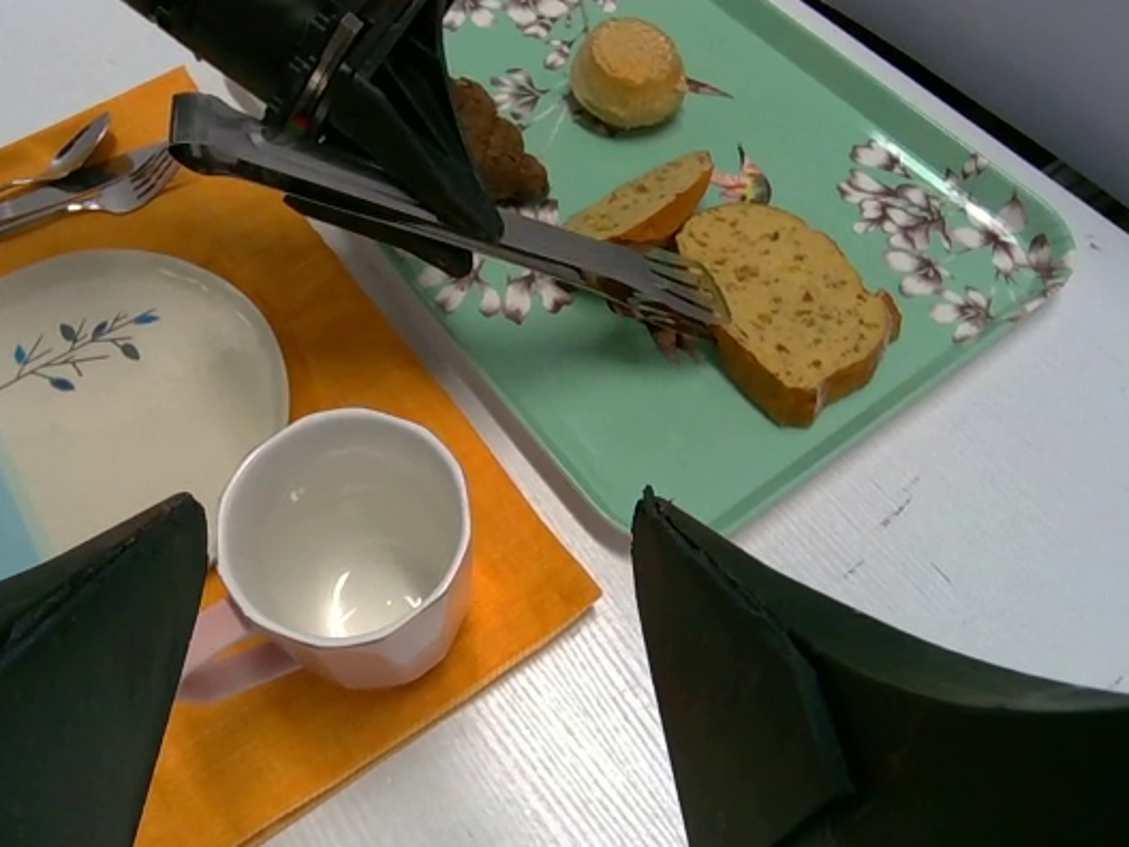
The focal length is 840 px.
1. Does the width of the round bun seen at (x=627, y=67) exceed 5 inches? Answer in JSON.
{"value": false}
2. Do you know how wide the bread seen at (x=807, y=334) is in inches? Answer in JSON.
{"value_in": 4.7}
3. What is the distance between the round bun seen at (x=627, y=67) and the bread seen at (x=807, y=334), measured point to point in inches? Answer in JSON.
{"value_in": 7.4}
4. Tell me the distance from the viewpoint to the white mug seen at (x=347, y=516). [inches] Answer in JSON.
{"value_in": 13.3}
